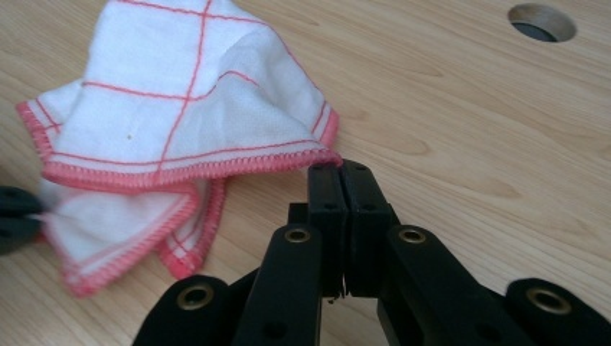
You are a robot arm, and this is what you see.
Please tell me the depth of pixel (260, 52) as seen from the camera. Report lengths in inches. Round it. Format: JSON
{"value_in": 6}
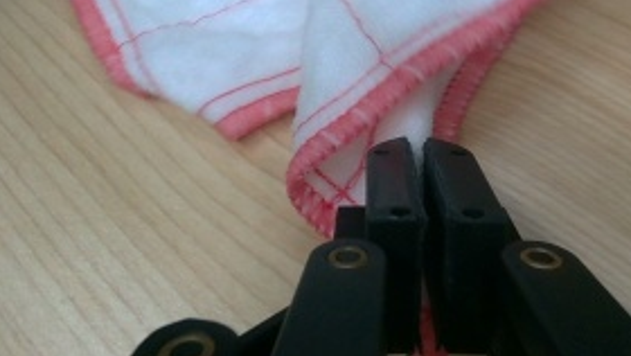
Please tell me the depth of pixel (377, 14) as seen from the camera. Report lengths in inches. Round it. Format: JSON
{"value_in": 5}
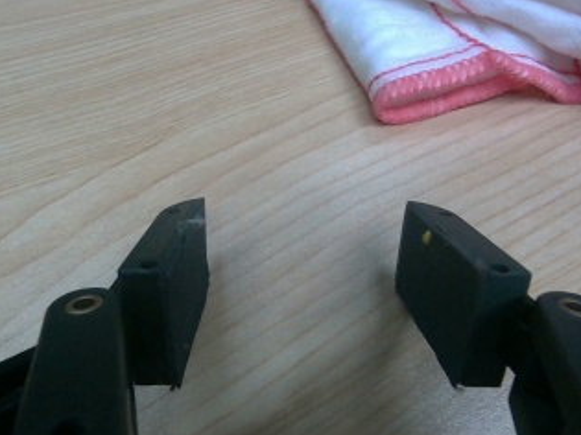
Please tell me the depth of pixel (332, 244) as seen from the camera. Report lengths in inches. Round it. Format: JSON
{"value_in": 5}
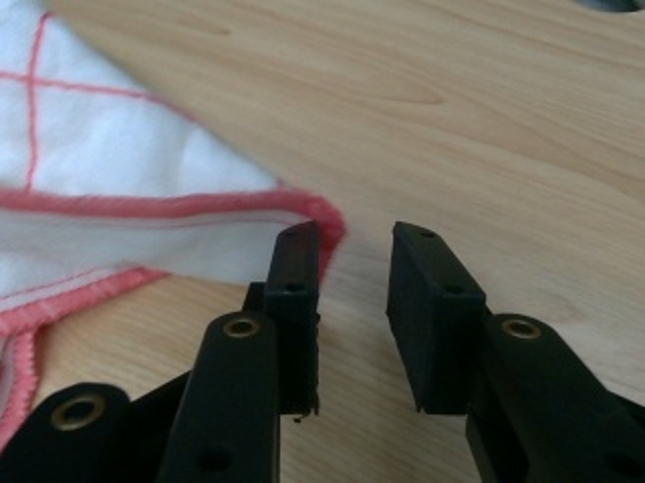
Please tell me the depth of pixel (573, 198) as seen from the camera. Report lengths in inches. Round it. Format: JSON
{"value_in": 6}
